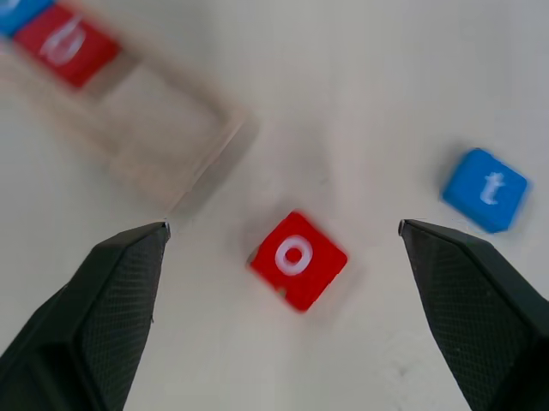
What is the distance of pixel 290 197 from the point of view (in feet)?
0.51

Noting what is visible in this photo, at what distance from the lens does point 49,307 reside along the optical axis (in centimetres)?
6.1

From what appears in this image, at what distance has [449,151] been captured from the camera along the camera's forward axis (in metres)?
0.17

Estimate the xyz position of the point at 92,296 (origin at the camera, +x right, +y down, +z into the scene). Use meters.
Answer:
(-0.032, 0.017, 0.061)

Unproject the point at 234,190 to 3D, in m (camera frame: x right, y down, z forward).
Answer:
(-0.016, -0.007, 0.156)

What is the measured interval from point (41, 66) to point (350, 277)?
7.11 inches

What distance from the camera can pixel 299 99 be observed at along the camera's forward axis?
171 millimetres

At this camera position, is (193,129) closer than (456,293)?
No

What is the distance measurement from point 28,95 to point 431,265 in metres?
0.19

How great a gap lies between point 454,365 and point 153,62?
176mm

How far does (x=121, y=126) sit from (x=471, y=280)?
15.6cm

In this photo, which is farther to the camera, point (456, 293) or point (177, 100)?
point (177, 100)

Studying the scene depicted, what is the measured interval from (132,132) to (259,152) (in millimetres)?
62

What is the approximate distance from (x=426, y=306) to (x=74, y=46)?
19.3 centimetres

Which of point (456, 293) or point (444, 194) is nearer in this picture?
point (456, 293)

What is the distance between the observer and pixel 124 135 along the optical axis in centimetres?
16.1

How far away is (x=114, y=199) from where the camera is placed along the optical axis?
152 millimetres

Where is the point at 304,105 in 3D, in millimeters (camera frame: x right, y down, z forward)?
(17, -50, 171)

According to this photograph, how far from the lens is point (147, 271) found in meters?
0.09

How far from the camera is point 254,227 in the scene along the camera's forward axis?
0.15 meters

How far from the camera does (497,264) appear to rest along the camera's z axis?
0.228 feet
